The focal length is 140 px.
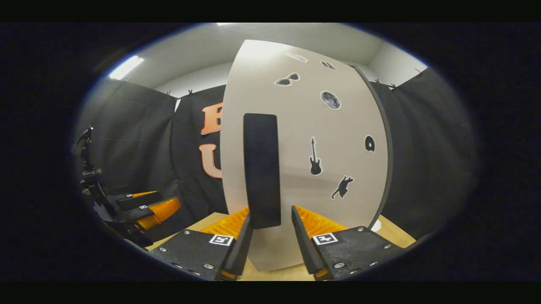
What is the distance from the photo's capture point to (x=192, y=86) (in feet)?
4.25

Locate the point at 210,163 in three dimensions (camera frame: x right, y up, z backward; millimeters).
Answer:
(-461, -66, -943)

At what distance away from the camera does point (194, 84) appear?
130.3 cm

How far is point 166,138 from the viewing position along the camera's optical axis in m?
0.84

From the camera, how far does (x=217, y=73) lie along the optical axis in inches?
52.20

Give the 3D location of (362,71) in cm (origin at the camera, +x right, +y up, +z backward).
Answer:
(172.1, 179.9, -157.4)

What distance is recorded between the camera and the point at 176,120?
0.94 meters

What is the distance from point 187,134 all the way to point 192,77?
1.22m

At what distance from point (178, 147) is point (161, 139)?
0.17 metres

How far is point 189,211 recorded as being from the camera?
818mm

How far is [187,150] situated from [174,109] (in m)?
0.53

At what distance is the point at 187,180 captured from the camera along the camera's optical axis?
0.92 metres

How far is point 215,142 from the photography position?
3.087 feet

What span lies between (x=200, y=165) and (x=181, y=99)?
0.81 metres

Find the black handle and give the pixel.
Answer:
(262, 169)
